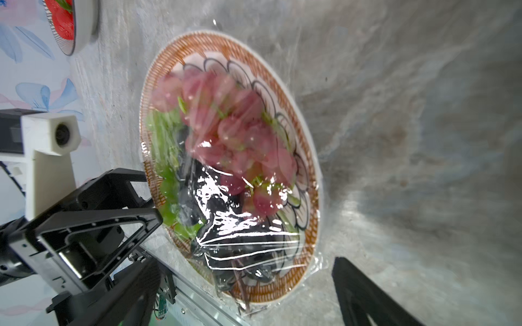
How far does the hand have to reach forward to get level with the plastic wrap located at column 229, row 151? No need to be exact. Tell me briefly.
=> About 0.04 meters.
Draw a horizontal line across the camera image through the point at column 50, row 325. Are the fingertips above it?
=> Yes.
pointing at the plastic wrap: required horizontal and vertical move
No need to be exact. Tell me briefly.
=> That's 0.01 meters left and 0.04 meters up.
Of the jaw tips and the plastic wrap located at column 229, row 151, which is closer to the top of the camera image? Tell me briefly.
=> The plastic wrap located at column 229, row 151 is nearer the top of the camera image than the jaw tips.
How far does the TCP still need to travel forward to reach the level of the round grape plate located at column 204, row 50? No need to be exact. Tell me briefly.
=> Something like 0.08 meters.
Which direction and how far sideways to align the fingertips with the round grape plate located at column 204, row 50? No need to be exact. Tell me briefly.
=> Close to 0.03 meters left.
